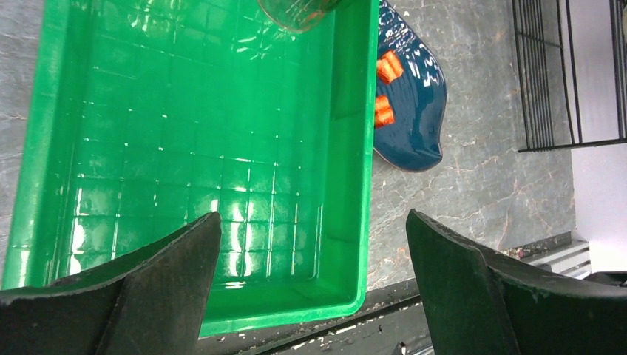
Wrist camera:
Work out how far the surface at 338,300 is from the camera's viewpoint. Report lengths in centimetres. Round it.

about 28 cm

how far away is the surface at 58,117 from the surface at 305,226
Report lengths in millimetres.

about 216 mm

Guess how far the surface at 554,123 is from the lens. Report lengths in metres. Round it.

about 0.63 m

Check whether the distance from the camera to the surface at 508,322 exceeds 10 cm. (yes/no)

no

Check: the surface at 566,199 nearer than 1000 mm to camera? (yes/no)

yes

